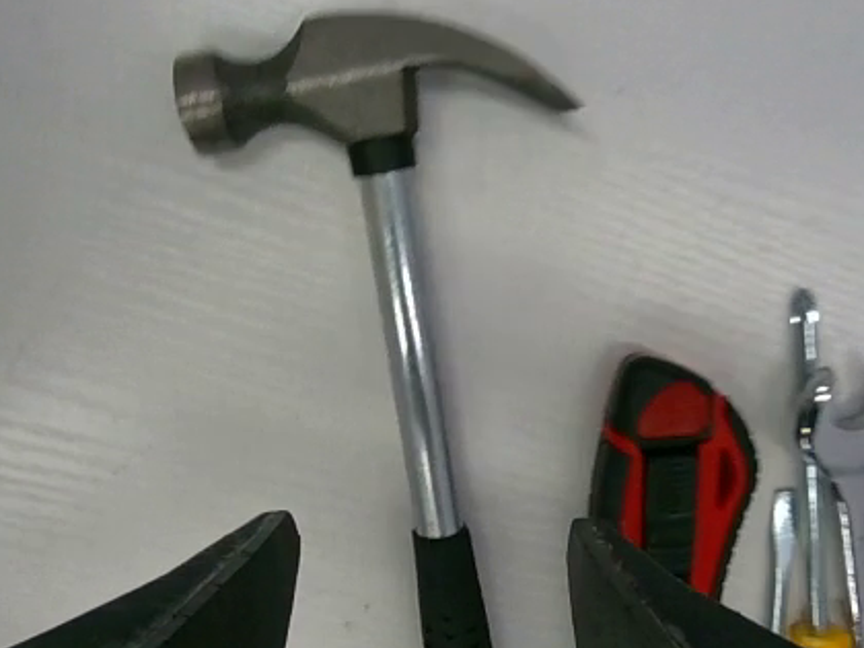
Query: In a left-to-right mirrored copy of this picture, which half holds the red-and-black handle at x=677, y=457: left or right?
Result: left
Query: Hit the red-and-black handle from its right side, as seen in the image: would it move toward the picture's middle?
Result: yes
